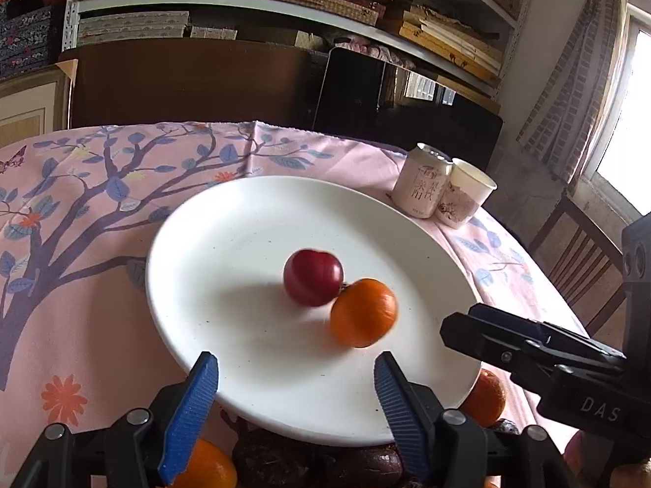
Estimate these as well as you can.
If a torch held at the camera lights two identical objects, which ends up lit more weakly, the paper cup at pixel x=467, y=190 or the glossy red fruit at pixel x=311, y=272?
The paper cup
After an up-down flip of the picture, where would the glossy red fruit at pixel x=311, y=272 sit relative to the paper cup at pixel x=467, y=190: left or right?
Left
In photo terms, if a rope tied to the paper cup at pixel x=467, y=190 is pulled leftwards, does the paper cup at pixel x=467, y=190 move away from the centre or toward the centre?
Toward the centre
